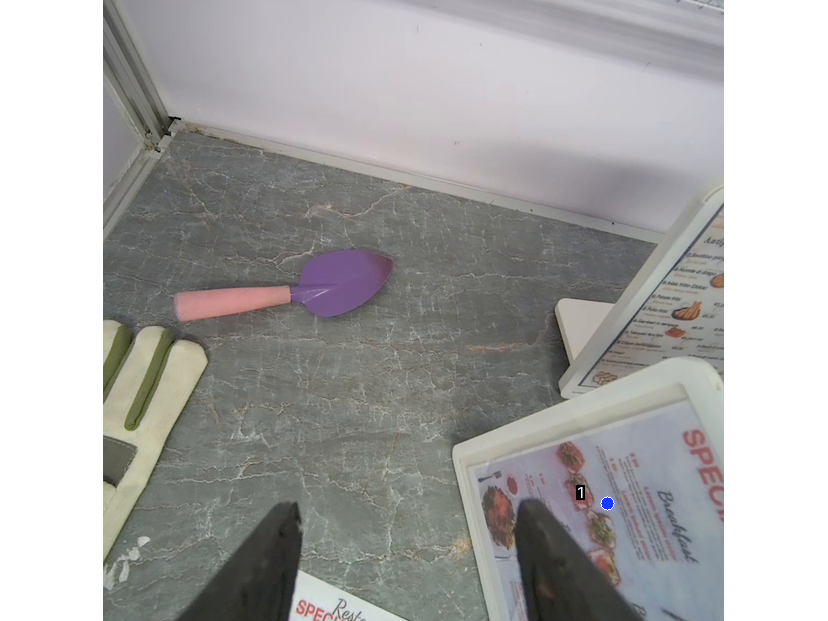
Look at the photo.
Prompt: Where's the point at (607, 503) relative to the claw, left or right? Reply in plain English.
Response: That's right.

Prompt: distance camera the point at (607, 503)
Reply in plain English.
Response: It's about 7.4 in away.

